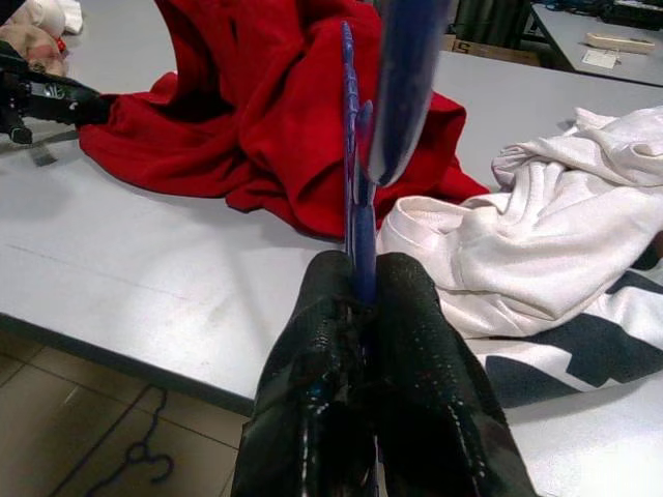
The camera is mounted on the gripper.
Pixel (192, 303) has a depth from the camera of 0.227 m.
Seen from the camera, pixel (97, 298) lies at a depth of 0.223 m.
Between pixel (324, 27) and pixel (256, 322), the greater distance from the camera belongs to pixel (324, 27).
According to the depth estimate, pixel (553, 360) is 0.182 m from the camera.
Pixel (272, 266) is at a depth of 0.253 m.
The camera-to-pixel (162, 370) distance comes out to 0.196 m.
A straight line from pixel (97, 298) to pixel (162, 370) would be 0.060 m long.
